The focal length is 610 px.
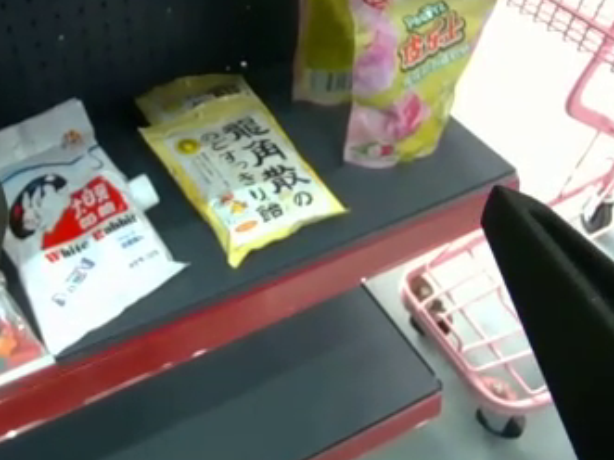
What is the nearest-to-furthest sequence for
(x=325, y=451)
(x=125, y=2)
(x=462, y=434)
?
(x=125, y=2) < (x=325, y=451) < (x=462, y=434)

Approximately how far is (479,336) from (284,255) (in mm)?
717

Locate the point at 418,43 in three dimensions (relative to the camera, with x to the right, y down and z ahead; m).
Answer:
(0.100, -0.174, 0.598)

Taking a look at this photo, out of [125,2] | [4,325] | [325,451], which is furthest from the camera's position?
[325,451]

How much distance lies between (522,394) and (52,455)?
76.6 centimetres

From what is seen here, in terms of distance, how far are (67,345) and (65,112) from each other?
0.778 ft

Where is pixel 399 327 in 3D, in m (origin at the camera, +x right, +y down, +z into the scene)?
(0.150, 0.167, 1.082)

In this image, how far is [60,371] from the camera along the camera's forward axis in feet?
1.525

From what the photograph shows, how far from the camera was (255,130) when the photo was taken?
63.9 cm

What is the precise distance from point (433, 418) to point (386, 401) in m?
0.164

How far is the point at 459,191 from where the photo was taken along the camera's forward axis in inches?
26.33

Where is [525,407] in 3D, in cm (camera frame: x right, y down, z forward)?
(30.8, 25.8, 95.0)

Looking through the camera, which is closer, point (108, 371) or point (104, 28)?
point (108, 371)

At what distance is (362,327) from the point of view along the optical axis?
99.1 centimetres

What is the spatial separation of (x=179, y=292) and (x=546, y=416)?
808 mm

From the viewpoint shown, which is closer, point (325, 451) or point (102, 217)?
point (102, 217)

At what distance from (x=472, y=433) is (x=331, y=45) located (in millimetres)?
691

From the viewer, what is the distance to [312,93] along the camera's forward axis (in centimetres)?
71.5

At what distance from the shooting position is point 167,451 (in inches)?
31.93

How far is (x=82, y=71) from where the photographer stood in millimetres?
624

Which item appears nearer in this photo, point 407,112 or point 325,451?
point 407,112

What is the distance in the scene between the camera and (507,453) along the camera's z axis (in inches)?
40.97

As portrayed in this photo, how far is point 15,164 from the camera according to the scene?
0.532 m
